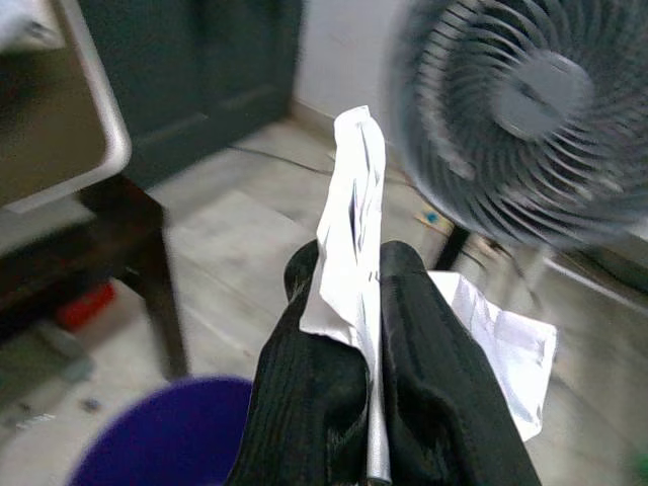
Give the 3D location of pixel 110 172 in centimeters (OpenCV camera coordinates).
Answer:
(-21.5, -6.6, 41.0)

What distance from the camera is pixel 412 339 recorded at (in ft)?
0.206

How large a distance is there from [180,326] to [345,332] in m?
0.707

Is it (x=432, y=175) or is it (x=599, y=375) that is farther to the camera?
(x=599, y=375)

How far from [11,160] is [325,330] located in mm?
376

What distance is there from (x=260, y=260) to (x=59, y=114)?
2.324 ft

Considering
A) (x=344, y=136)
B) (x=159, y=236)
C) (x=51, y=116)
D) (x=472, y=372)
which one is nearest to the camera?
(x=472, y=372)

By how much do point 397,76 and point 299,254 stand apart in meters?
0.318

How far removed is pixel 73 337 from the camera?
2.717ft

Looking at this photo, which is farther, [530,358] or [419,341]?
[530,358]

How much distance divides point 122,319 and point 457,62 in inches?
32.40

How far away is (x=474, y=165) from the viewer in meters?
0.361

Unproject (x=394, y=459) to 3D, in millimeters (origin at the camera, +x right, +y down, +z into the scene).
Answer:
(10, 33, 60)

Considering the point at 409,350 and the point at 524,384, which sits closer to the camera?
the point at 409,350

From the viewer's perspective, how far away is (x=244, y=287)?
38.12 inches

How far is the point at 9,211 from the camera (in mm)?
347

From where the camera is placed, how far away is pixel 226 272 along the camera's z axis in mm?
990

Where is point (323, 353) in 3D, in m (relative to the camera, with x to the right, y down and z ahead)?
(0.000, 0.017, 0.060)

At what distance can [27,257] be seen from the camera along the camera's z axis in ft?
1.421

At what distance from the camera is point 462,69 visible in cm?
33.4

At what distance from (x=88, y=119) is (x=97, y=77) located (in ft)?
0.131

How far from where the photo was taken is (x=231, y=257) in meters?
1.026

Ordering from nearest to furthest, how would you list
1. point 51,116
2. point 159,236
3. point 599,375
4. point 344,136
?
1. point 344,136
2. point 51,116
3. point 159,236
4. point 599,375
